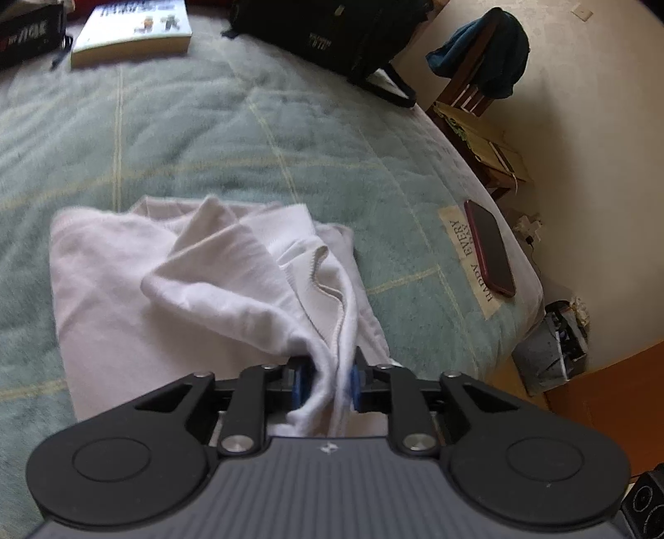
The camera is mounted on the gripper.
The estimated depth of the wooden chair at (477, 83) from the camera is 36.2 inches.
The estimated depth of the green quilted bed cover at (228, 137) from the camera is 10.9 inches.
The estimated depth of the spot at (574, 183) from the camera is 39.4 inches.
The estimated depth of the spot at (521, 162) from the camera is 45.7 inches.
The estimated depth of the spot at (475, 214) from the camera is 17.6 inches.
The estimated depth of the spot at (163, 182) from the camera is 8.7 inches.
